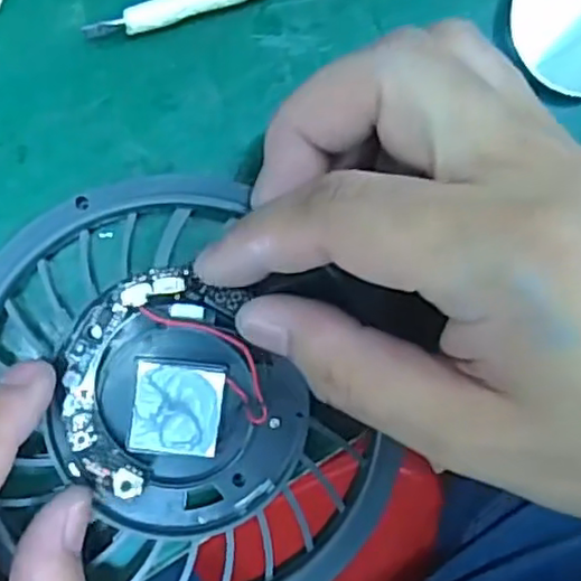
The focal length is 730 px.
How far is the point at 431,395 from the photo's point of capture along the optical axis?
183 millimetres

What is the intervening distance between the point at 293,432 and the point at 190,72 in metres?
0.118

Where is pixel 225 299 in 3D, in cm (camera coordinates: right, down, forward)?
(-1.9, 0.3, 21.5)

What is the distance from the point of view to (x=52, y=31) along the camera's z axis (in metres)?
0.223

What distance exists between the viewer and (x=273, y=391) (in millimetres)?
227

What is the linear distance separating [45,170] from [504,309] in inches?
5.64

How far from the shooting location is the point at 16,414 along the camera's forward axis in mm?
179

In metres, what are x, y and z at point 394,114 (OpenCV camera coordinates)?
(0.025, -0.042, 0.181)

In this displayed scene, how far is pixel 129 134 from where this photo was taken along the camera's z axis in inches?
8.98

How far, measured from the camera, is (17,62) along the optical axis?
0.222 meters

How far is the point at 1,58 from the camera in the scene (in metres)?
0.221

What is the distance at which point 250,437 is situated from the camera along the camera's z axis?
0.740ft

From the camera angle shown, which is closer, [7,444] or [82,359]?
[7,444]

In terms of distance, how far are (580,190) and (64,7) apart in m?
0.159

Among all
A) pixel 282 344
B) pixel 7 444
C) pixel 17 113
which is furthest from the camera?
pixel 17 113

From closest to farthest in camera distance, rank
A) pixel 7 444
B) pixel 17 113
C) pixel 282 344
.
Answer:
1. pixel 7 444
2. pixel 282 344
3. pixel 17 113

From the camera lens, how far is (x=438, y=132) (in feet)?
0.587

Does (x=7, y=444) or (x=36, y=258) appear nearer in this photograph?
(x=7, y=444)

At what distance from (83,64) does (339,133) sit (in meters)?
0.090

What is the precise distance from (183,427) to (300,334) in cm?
4.9

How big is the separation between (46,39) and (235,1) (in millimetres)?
59

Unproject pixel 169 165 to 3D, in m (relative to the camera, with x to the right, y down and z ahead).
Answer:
(-0.038, -0.039, 0.228)

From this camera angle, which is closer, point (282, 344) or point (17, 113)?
point (282, 344)
